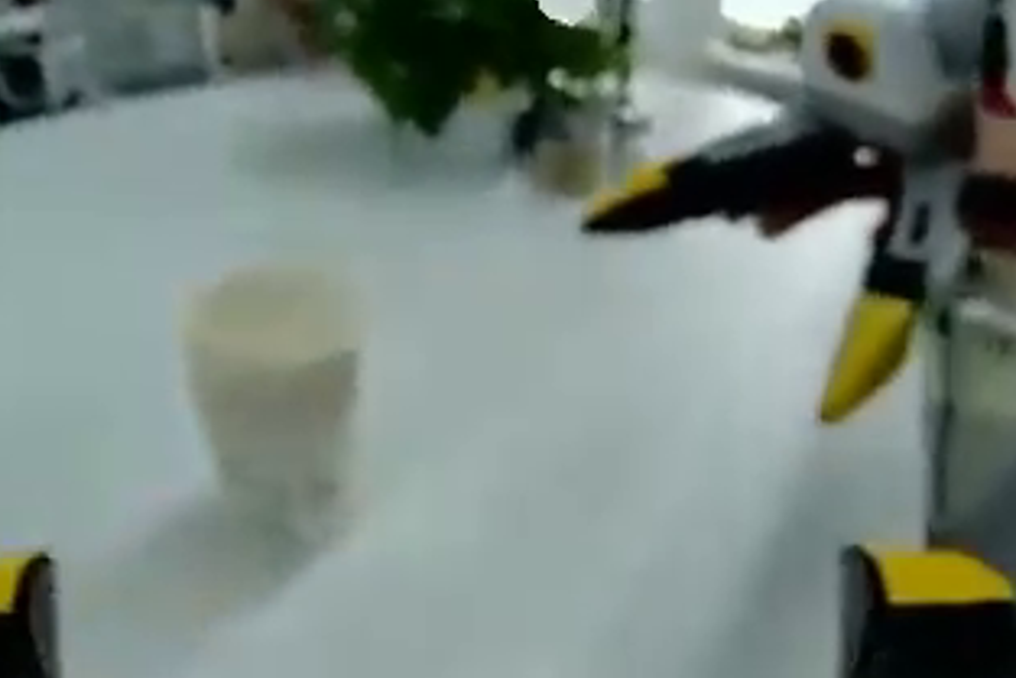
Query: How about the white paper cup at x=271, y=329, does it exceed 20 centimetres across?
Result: No.
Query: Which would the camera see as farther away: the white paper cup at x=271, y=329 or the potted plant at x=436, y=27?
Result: The potted plant is farther.
